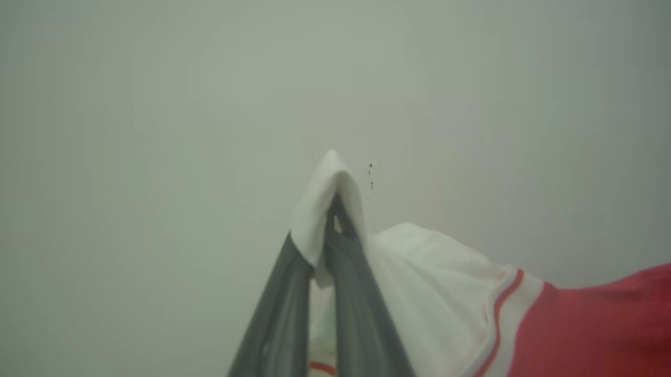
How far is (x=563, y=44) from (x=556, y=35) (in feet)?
0.069

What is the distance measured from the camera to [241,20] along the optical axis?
1.496 feet

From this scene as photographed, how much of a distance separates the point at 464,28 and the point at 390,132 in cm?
22.6

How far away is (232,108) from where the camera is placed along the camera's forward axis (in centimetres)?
43.4

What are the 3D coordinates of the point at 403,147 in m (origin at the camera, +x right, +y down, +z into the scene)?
(0.141, -0.066, 0.531)

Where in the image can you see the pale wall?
(158, 105)

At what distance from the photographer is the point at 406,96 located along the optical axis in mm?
494

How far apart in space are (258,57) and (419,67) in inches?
11.55

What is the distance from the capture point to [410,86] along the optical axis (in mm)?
491

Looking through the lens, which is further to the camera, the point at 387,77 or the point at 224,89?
the point at 387,77

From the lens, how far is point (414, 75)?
488 millimetres

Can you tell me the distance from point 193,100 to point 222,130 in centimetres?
6.6

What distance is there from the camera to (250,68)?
443 millimetres

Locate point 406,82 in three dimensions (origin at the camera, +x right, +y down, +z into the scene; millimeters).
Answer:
(136, -186, 490)

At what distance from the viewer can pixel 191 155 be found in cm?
41.9

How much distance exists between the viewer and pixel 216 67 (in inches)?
16.84

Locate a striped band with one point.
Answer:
(506, 309)
